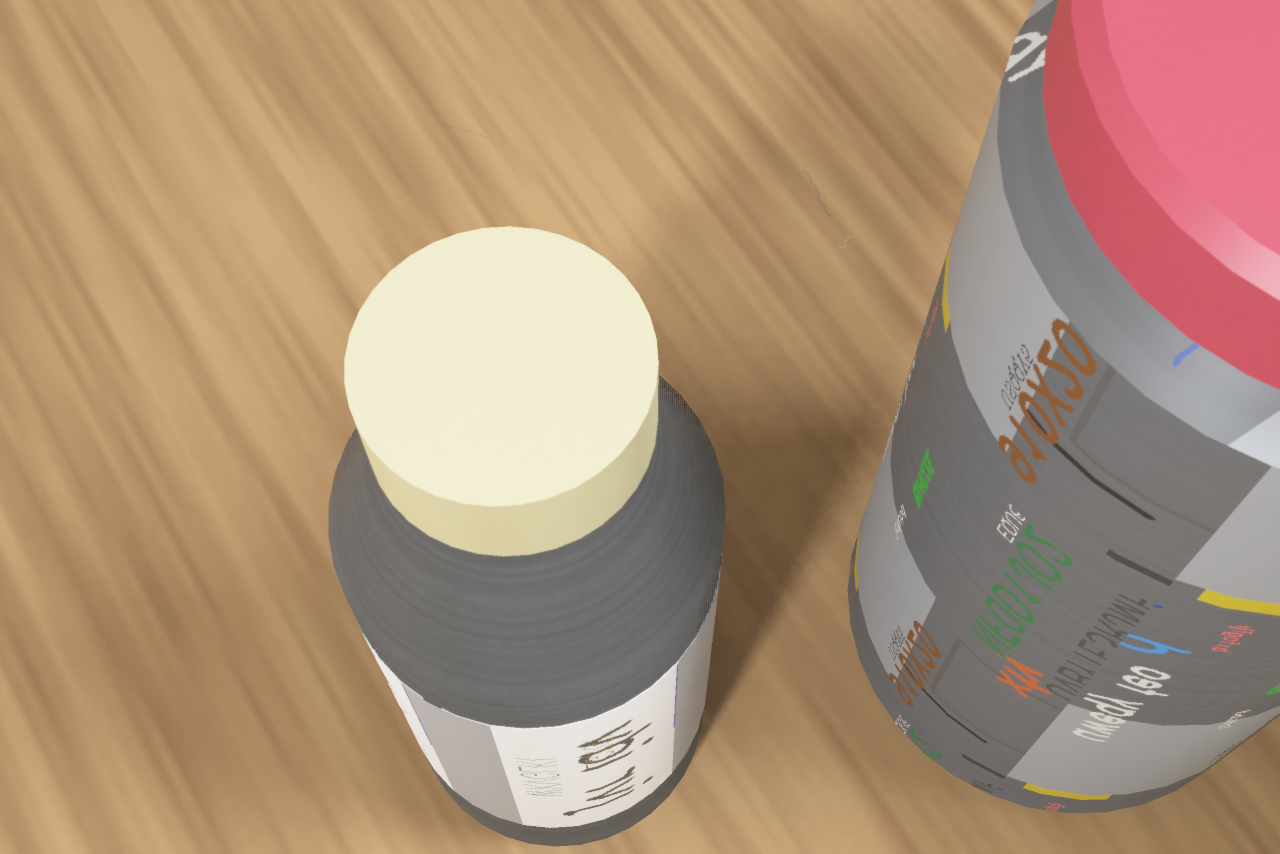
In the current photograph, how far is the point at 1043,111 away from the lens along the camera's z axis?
15.0cm

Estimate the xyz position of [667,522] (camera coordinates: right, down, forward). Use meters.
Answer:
(0.003, 0.010, 0.176)

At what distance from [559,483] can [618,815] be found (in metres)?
0.108

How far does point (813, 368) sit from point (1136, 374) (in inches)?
5.91

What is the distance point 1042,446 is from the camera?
0.533 feet

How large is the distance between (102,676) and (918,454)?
0.473 feet

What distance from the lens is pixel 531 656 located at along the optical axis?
0.577 ft

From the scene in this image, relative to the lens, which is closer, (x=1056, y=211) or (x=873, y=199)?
(x=1056, y=211)

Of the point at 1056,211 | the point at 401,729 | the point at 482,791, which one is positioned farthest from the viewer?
the point at 401,729

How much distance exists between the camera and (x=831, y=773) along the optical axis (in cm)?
26.1

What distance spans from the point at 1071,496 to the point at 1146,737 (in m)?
0.061

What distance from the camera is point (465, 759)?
21.4cm

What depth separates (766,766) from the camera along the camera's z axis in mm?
262

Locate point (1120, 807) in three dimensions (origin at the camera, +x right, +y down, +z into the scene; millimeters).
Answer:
(73, 58, 251)

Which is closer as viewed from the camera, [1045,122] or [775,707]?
[1045,122]

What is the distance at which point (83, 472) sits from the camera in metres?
0.284

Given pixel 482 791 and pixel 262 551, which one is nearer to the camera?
pixel 482 791

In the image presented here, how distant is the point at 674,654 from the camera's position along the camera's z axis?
7.51 inches

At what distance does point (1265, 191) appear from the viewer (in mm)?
127

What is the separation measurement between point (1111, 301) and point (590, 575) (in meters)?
0.060

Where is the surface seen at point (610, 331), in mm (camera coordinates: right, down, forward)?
(-3, -9, 158)

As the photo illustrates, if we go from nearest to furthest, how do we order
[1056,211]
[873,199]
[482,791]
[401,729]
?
[1056,211]
[482,791]
[401,729]
[873,199]

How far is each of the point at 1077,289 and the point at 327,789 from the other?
0.529 feet
